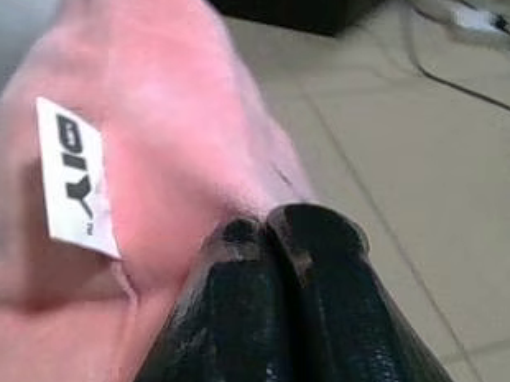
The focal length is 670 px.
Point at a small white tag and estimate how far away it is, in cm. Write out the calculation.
Location: (76, 177)
Endpoints: (42, 183), (104, 173)
Size in the image = sqrt((104 - 42)^2 + (183 - 173)^2) = 63 px
True size: about 1.2 cm
Distance = focal length * true size / size in the image = 670 * 1.2 / 63 = 12.8 cm
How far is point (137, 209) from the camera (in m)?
0.12
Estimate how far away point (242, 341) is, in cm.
6.4
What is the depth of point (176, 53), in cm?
15.1
